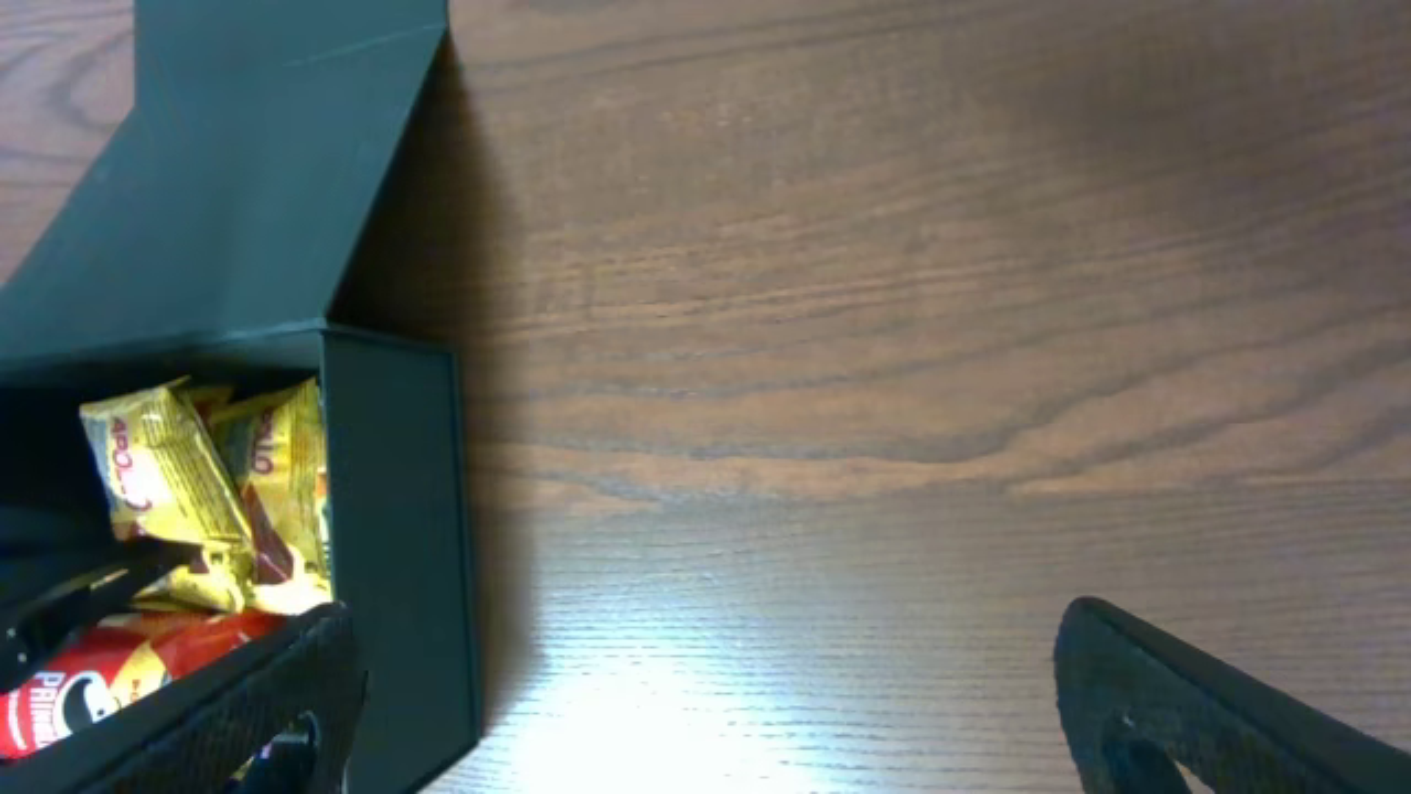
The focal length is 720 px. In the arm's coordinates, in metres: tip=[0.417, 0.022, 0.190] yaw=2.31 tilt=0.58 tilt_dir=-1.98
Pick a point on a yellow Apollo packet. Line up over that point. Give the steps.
Yellow Apollo packet: pixel (173, 503)
Where the gripper would land: (828, 528)
Gap right in the image ≈ -0.263 m
Gap up in the image ≈ 0.006 m
Image right, in the arm's axes = (cos(yaw), sin(yaw)) = (cos(2.31), sin(2.31)) = (-0.674, 0.739)
Image up, in the arm's axes = (-sin(yaw), cos(yaw)) = (-0.739, -0.674)
Move = gap right × image right + gap up × image up = -0.263 × (-0.674, 0.739) + 0.006 × (-0.739, -0.674) = (0.173, -0.198) m
New position = tip + move = (0.417, 0.022) + (0.173, -0.198) = (0.590, -0.176) m
Distance to move = √(0.173² + (-0.198)²) = 0.263 m
Lined up before moving (within 0.02 m)? 0.263 ≥ 0.02, so no
